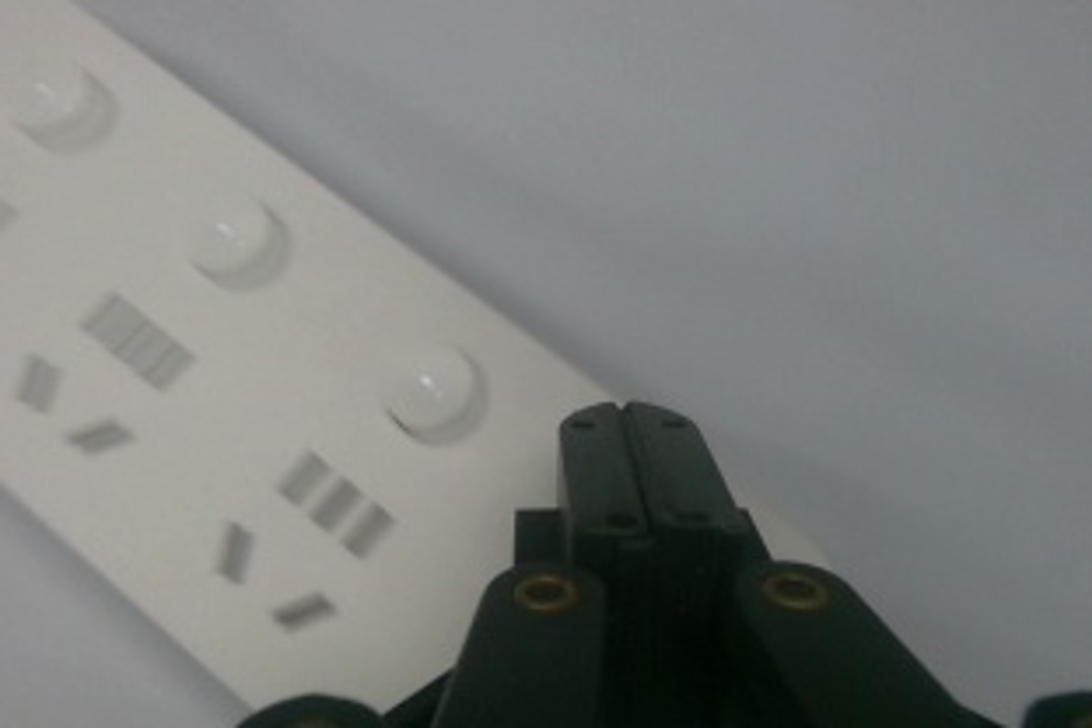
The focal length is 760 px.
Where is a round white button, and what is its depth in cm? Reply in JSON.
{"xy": [432, 390], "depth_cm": 11.4}
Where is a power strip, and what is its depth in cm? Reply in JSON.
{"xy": [257, 411], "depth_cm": 11.3}
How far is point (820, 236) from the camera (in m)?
0.16
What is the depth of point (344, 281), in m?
0.12
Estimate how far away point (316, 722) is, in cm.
5.7
